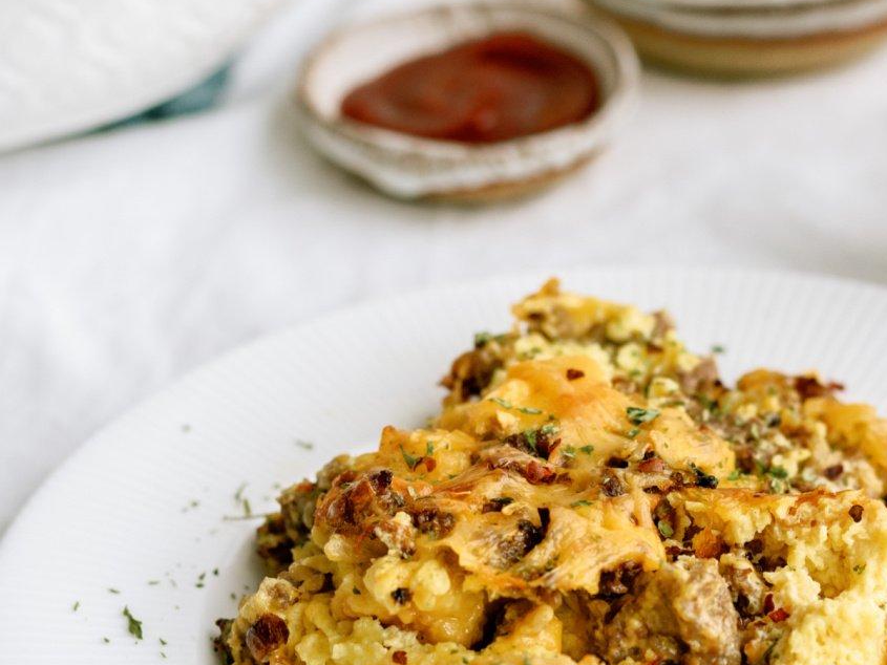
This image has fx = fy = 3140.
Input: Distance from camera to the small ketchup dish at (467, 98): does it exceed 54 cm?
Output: yep
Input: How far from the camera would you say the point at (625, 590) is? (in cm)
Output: 56.8 cm
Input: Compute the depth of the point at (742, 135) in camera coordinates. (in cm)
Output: 76.1 cm
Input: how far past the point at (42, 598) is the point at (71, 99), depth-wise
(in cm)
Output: 12.0 cm
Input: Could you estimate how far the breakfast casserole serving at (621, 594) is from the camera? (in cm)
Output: 56.9 cm
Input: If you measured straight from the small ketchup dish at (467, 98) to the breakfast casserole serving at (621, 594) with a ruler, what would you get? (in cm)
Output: 20.2 cm
